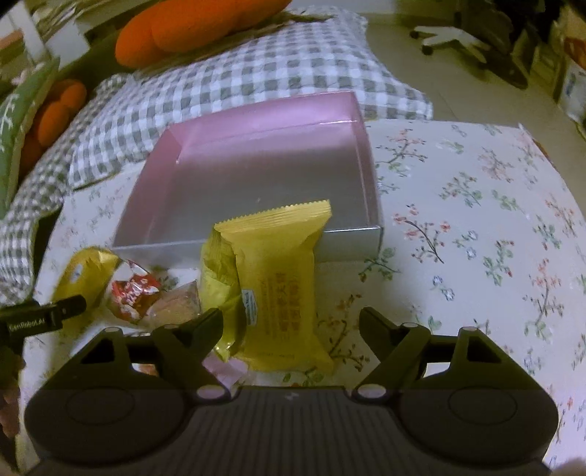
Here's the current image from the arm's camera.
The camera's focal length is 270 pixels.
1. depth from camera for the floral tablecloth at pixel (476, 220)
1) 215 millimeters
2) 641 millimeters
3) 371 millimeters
1) 215 millimeters
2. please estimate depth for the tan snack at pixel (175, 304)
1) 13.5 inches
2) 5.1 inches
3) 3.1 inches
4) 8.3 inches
4) 8.3 inches
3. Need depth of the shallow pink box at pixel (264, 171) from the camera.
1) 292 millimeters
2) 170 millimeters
1) 292 millimeters
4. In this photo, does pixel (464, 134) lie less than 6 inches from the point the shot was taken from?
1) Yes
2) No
2) No
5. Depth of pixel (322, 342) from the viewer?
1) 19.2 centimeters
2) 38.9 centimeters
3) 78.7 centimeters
1) 19.2 centimeters
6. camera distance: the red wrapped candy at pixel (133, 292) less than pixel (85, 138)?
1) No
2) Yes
2) Yes
